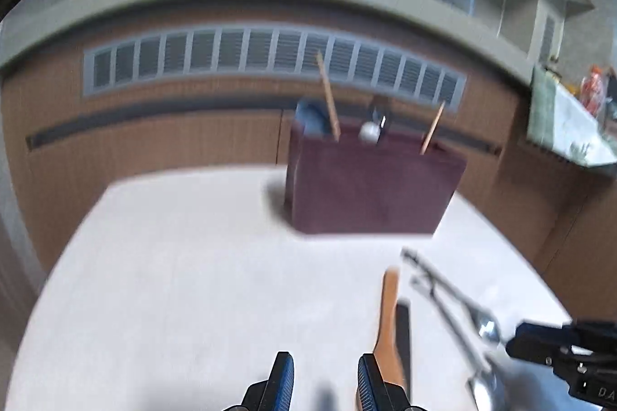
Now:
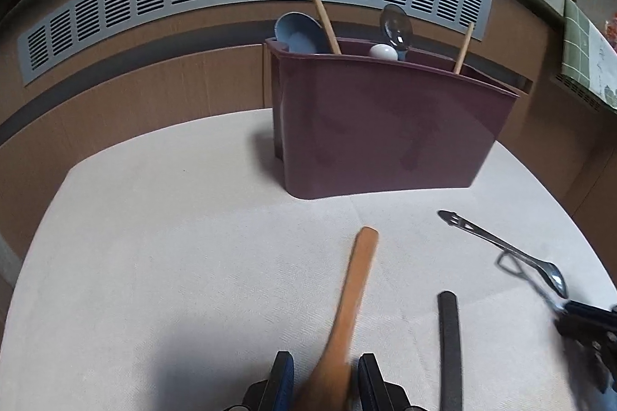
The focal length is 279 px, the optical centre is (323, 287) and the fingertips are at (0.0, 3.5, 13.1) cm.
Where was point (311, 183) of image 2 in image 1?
[311, 225]
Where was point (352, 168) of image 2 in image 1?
[341, 216]
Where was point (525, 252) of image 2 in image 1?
[468, 295]
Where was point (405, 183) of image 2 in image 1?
[381, 231]
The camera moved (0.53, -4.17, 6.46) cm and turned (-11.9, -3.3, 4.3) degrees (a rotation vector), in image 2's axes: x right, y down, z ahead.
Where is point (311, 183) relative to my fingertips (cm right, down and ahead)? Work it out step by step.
Match in image 1: (311, 225)
Lens distortion: too large to triangulate
Depth ≈ 18.0 cm
Right of the camera ≈ -0.9 cm
Down from the camera ≈ -7.0 cm
Offset = (right, down, depth) - fingertips = (-0.9, -7.0, 18.0) - (0.0, 3.5, 13.1) = (-0.9, -10.5, 4.9) cm
Would closing now pinch that exact spot? no
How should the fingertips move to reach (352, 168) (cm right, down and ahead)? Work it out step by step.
Match in image 1: (341, 216)
Lens distortion: too large to triangulate
Depth ≈ 17.6 cm
Right of the camera ≈ 1.9 cm
Down from the camera ≈ -8.0 cm
Offset = (right, down, depth) - fingertips = (1.9, -8.0, 17.6) - (0.0, 3.5, 13.1) = (1.9, -11.5, 4.5) cm
Would closing now pinch that exact spot? no
